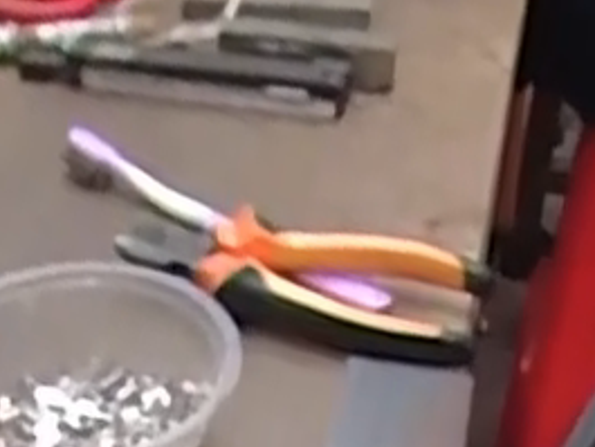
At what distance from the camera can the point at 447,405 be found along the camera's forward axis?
1.666 ft

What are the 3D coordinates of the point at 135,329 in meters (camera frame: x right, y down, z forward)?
(-0.059, 0.038, 0.502)

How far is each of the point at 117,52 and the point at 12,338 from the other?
0.271 metres

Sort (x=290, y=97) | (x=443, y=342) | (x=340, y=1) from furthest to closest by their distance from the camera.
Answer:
(x=340, y=1) > (x=290, y=97) > (x=443, y=342)

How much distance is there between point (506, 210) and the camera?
1596 millimetres

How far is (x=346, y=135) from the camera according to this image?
0.690 m

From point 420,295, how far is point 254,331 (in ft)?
0.240

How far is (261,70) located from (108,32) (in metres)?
0.090

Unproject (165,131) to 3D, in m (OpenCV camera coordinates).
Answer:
(-0.068, -0.047, 0.715)

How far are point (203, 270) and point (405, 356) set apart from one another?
8.9 centimetres

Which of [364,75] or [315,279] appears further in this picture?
[364,75]

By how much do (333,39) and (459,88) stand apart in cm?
7.3

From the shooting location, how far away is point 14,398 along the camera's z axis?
19.93 inches

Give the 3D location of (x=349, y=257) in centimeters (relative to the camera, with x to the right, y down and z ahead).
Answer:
(2.1, 1.4, 57.1)

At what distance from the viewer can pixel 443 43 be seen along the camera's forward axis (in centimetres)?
77.5

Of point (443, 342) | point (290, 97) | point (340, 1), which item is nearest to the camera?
point (443, 342)

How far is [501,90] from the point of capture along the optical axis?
75.2 centimetres

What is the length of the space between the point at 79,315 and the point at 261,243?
94 mm

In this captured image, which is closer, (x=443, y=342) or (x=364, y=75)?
(x=443, y=342)

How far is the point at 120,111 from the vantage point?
71.5cm

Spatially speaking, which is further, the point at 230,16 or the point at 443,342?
the point at 230,16

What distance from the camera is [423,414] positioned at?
1.660 ft

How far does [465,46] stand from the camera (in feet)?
2.550
